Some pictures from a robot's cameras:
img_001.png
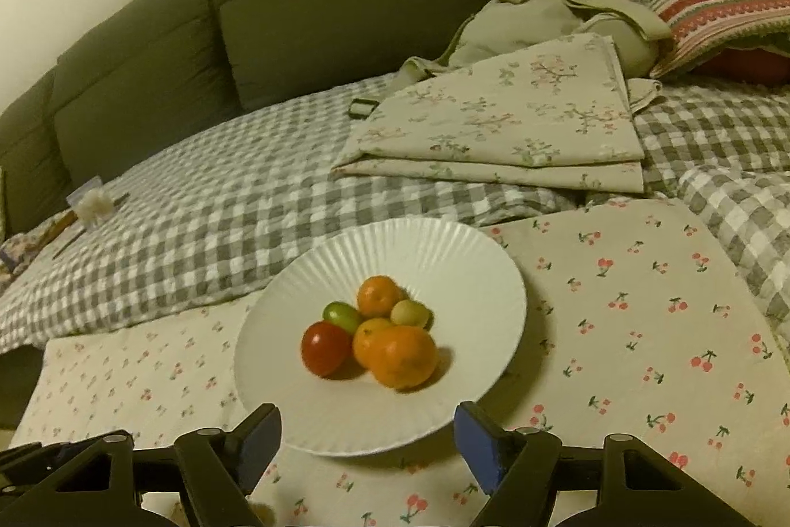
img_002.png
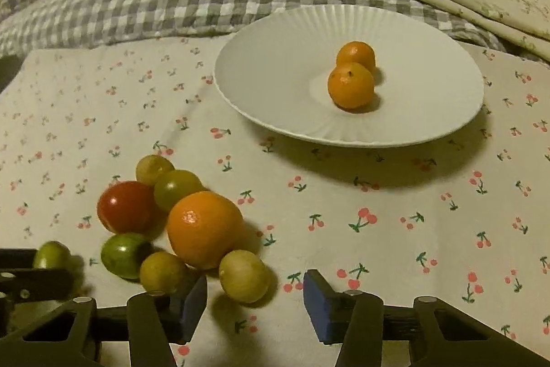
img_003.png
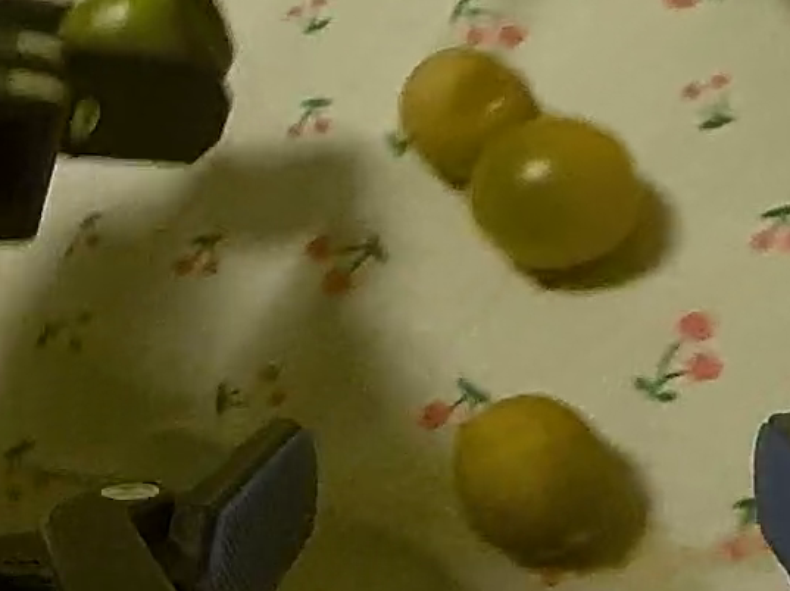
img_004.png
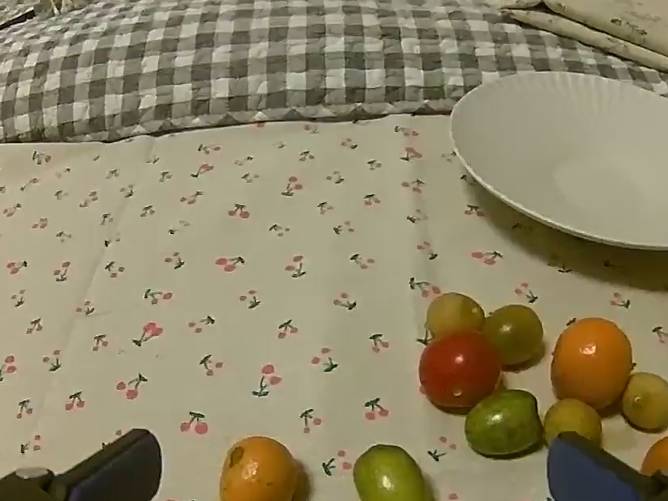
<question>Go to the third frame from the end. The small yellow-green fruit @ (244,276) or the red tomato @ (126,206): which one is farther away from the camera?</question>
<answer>The more distant is the red tomato.</answer>
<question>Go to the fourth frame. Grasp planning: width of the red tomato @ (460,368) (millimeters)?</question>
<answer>The red tomato @ (460,368): about 37 mm.</answer>
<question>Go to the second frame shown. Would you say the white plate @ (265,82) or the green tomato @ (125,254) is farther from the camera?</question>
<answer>The white plate is the more distant one.</answer>
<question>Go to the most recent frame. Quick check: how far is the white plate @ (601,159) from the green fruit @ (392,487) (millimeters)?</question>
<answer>303 mm</answer>
